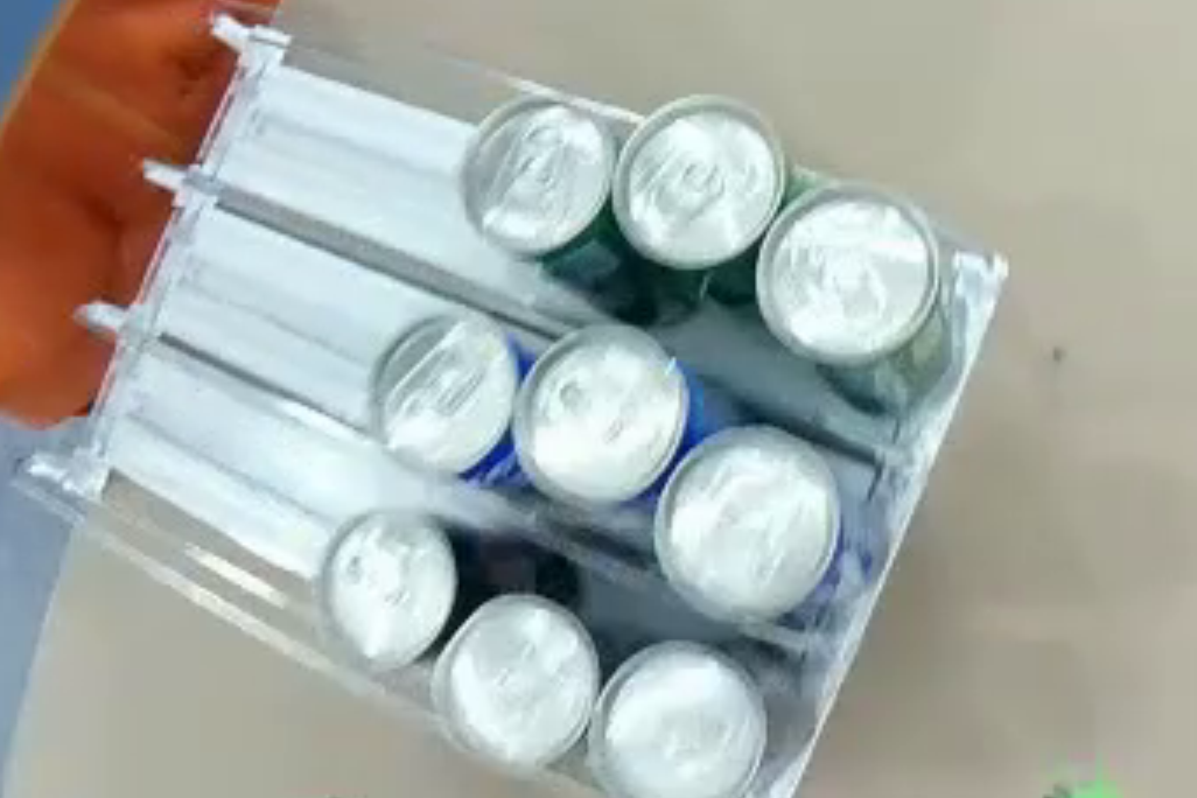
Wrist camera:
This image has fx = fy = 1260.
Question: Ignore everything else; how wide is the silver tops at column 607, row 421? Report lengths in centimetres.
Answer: 5.1 centimetres.

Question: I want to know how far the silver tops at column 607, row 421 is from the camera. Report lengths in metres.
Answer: 0.366 metres.

